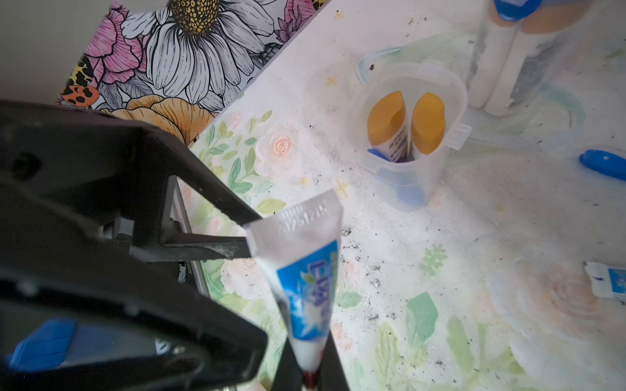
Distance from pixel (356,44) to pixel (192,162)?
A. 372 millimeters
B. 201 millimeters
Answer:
A.
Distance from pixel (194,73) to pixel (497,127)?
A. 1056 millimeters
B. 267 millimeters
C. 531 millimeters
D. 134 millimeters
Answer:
C.
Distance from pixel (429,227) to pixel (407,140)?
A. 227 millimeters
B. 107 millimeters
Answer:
B.
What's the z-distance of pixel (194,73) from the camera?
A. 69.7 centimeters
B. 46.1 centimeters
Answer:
B.
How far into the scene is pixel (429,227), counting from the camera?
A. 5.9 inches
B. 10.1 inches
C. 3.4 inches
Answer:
B.
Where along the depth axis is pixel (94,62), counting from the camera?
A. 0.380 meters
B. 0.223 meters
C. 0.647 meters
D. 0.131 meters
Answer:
A.
